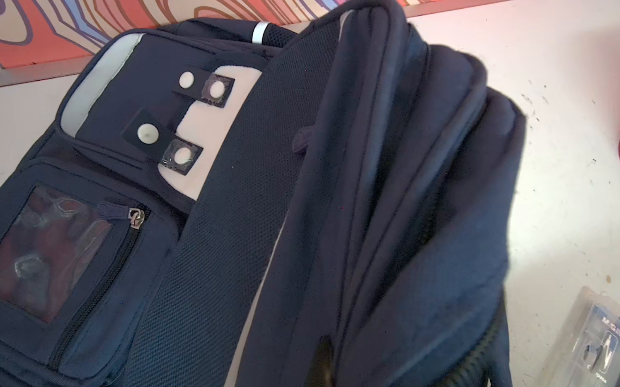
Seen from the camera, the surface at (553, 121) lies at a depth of 34.7 cm.
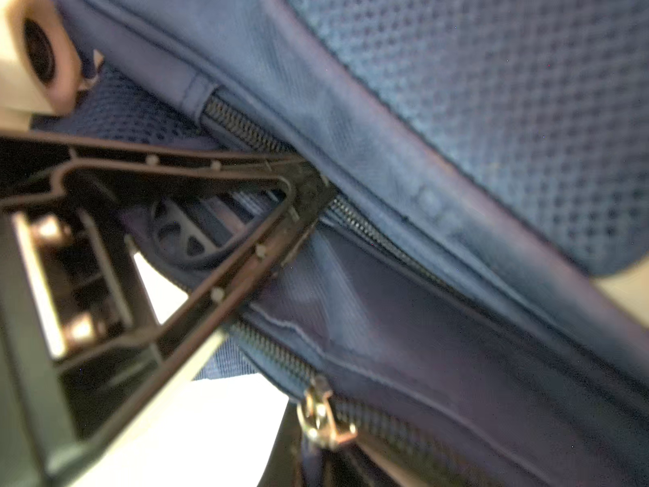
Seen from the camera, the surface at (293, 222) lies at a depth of 7.8 cm.
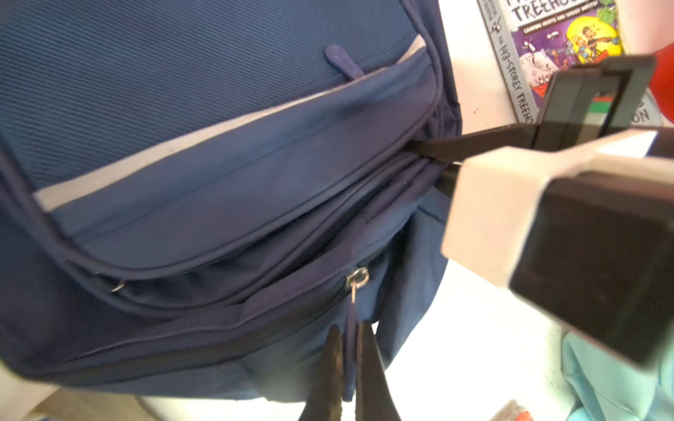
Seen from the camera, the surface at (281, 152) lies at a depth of 12.7 cm.
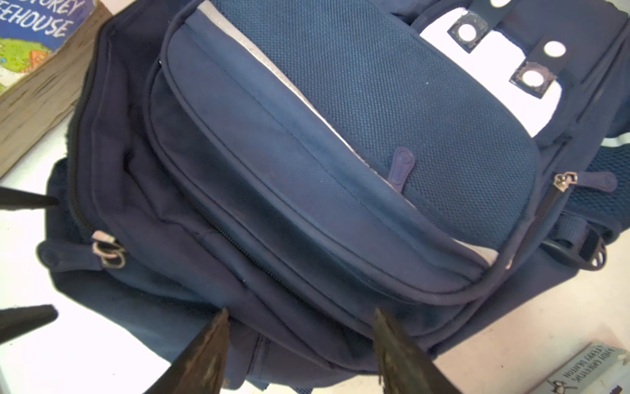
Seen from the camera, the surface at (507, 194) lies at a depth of 12.4 cm.
